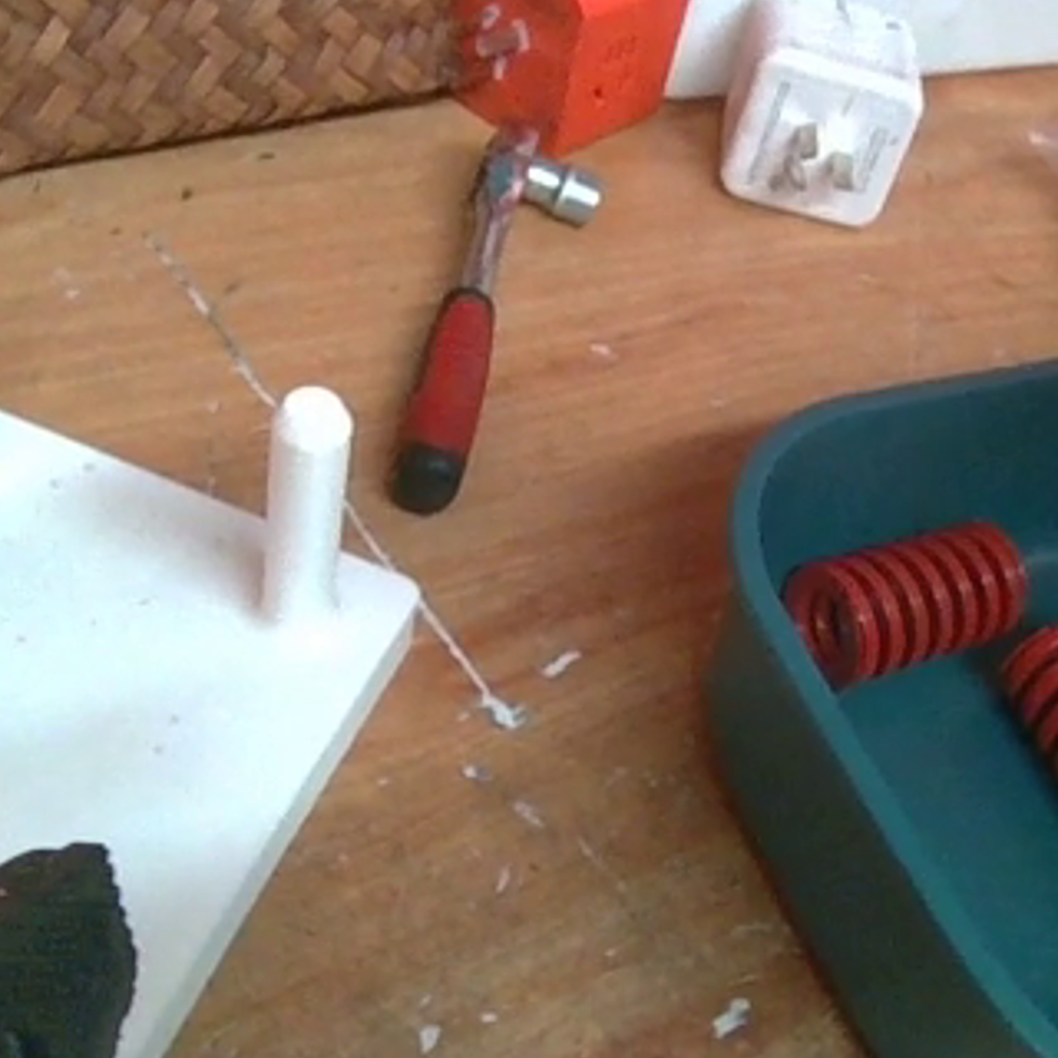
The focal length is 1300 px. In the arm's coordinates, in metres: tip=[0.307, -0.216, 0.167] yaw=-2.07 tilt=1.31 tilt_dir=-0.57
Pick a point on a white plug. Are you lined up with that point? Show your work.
White plug: at (818, 104)
Where the gripper would land, going straight down: below the picture
Offset right in the picture ≈ 0.052 m
Offset up in the picture ≈ 0.338 m
Picture right, in the arm's axes = (cos(yaw), sin(yaw)) = (cos(-2.07), sin(-2.07)) = (-0.479, -0.878)
Picture up, in the arm's axes = (-sin(yaw), cos(yaw)) = (0.878, -0.479)
Move = offset right * picture right + offset up * picture up = 0.052 * (-0.479, -0.878) + 0.338 * (0.878, -0.479) = (0.272, -0.208) m
Target = tip + move = (0.307, -0.216) + (0.272, -0.208) = (0.579, -0.424) m
Distance to move = sqrt(0.272^2 + (-0.208)^2) = 0.342 m
Lined up (within 0.02 m)? 0.342 >= 0.02, so no
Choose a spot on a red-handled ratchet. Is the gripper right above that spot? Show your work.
Red-handled ratchet: at (454, 355)
Where the gripper would land, going straight down: below the picture
Offset right in the picture ≈ -0.041 m
Offset up in the picture ≈ 0.209 m
Picture right, in the arm's axes = (cos(yaw), sin(yaw)) = (cos(-2.07), sin(-2.07)) = (-0.479, -0.878)
Picture up, in the arm's axes = (-sin(yaw), cos(yaw)) = (0.878, -0.479)
Move = offset right * picture right + offset up * picture up = -0.041 * (-0.479, -0.878) + 0.209 * (0.878, -0.479) = (0.203, -0.064) m
Target = tip + move = (0.307, -0.216) + (0.203, -0.064) = (0.510, -0.280) m
Distance to move = sqrt(0.203^2 + (-0.064)^2) = 0.213 m
Lined up (within 0.02 m)? 0.213 >= 0.02, so no
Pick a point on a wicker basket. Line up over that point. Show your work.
Wicker basket: at (11, 11)
Where the gripper would land, going straight down: below the picture
Offset right in the picture ≈ -0.163 m
Offset up in the picture ≈ 0.257 m
Picture right, in the arm's axes = (cos(yaw), sin(yaw)) = (cos(-2.07), sin(-2.07)) = (-0.479, -0.878)
Picture up, in the arm's axes = (-sin(yaw), cos(yaw)) = (0.878, -0.479)
Move = offset right * picture right + offset up * picture up = -0.163 * (-0.479, -0.878) + 0.257 * (0.878, -0.479) = (0.304, 0.020) m
Target = tip + move = (0.307, -0.216) + (0.304, 0.020) = (0.611, -0.196) m
Distance to move = sqrt(0.304^2 + 0.020^2) = 0.305 m
Already lined up (within 0.02 m)? 0.305 >= 0.02, so no
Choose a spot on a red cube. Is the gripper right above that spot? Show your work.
Red cube: at (576, 14)
Where the gripper would land, going straight down: below the picture
Offset right in the picture ≈ -0.029 m
Offset up in the picture ≈ 0.334 m
Picture right, in the arm's axes = (cos(yaw), sin(yaw)) = (cos(-2.07), sin(-2.07)) = (-0.479, -0.878)
Picture up, in the arm's axes = (-sin(yaw), cos(yaw)) = (0.878, -0.479)
Move = offset right * picture right + offset up * picture up = -0.029 * (-0.479, -0.878) + 0.334 * (0.878, -0.479) = (0.307, -0.135) m
Target = tip + move = (0.307, -0.216) + (0.307, -0.135) = (0.614, -0.351) m
Distance to move = sqrt(0.307^2 + (-0.135)^2) = 0.335 m
Lined up (within 0.02 m)? 0.335 >= 0.02, so no
